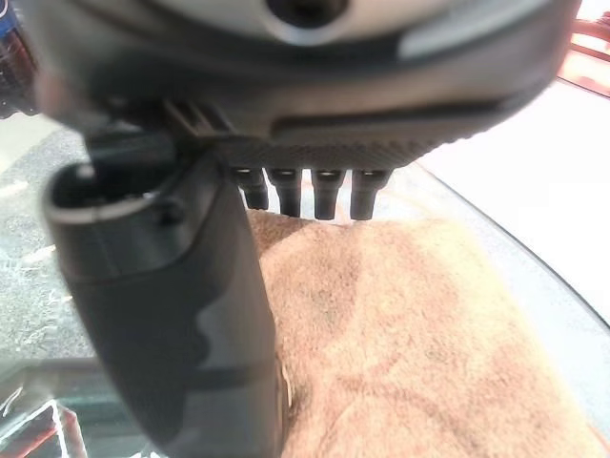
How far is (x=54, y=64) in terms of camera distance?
0.172ft

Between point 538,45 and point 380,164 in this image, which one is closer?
point 538,45

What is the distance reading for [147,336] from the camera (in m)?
0.061

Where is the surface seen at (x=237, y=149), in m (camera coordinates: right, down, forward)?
(-0.015, -0.020, 0.066)

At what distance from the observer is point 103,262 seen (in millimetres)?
54

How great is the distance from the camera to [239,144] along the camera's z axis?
0.063m

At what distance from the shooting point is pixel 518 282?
21.4cm

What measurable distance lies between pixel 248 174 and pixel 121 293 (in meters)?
0.083

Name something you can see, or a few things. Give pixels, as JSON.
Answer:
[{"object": "cloth", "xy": [411, 334]}]

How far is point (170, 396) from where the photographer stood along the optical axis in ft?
0.221

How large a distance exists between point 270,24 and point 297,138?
0.021 m

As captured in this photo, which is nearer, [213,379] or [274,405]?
[213,379]

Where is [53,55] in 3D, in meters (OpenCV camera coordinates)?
(-0.045, -0.033, 0.051)

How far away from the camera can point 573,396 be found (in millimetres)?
156

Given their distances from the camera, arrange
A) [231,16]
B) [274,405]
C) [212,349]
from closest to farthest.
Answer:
[231,16]
[212,349]
[274,405]

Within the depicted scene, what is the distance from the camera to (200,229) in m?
0.054

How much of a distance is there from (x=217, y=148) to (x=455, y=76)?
49 mm

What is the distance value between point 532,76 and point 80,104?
86 mm
